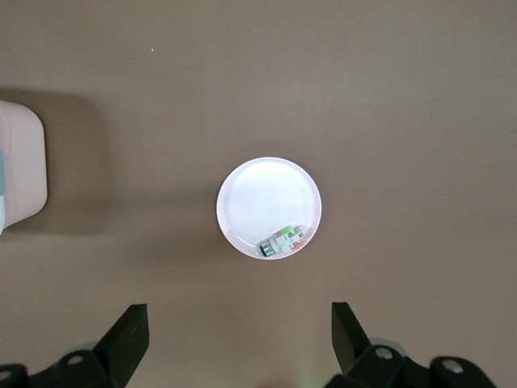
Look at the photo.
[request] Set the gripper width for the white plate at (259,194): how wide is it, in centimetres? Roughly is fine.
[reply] ~19 cm
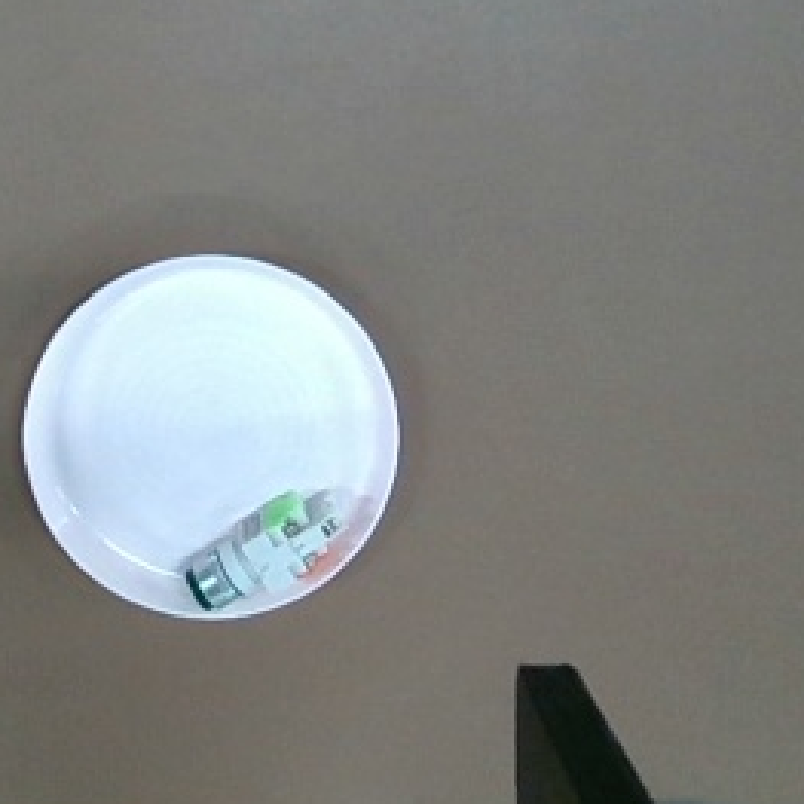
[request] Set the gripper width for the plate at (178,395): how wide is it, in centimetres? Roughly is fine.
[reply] ~19 cm
